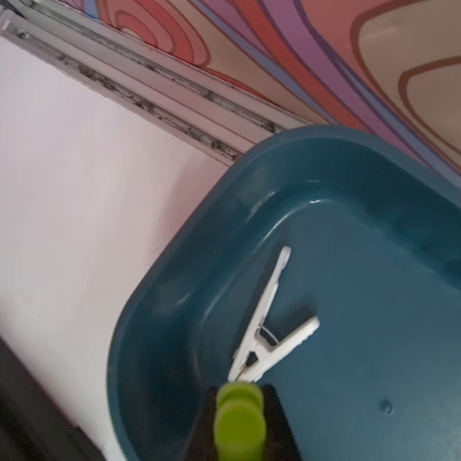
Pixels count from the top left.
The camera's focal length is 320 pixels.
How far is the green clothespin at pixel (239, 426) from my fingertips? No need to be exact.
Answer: 3 centimeters
